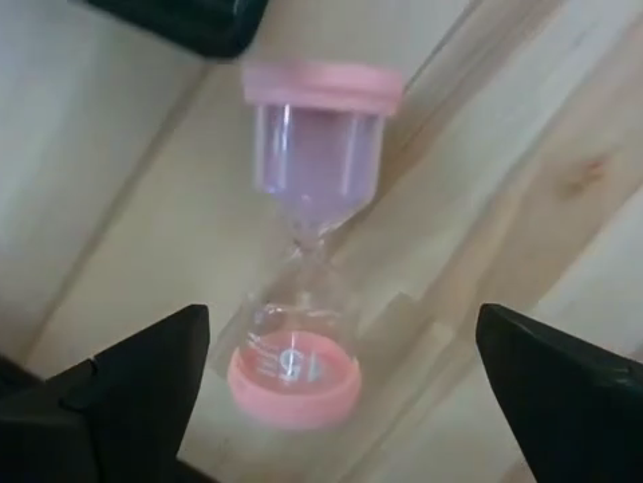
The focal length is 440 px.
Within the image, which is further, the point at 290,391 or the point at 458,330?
the point at 458,330

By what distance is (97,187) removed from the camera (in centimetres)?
14.3

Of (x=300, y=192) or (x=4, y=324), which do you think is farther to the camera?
(x=4, y=324)

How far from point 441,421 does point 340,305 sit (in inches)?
2.57

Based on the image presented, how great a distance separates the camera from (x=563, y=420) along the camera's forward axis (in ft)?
0.26

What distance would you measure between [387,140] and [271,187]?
0.05 metres

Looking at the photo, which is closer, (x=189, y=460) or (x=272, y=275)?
(x=272, y=275)

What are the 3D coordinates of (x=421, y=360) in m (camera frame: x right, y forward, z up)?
(0.038, 0.165, -0.045)

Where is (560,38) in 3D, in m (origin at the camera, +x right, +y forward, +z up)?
(0.074, 0.137, 0.063)

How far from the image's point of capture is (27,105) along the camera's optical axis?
0.14 m

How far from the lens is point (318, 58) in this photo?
0.14 metres

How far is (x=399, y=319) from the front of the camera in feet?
0.53

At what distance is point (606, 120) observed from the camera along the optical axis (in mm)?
144

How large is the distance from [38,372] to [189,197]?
0.09 meters

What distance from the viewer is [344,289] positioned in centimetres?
15.6

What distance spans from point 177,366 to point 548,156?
0.433 ft

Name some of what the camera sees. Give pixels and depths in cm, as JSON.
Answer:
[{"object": "pink hourglass", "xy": [306, 242], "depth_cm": 15.1}]

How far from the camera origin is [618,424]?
6.7cm
